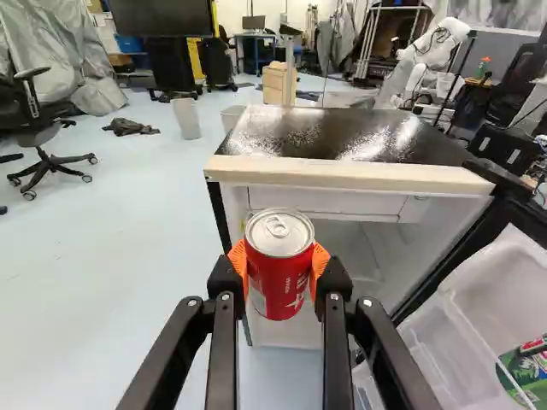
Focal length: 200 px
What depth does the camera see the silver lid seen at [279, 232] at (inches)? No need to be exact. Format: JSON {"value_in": 7}
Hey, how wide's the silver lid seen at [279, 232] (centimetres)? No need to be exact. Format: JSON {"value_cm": 6}
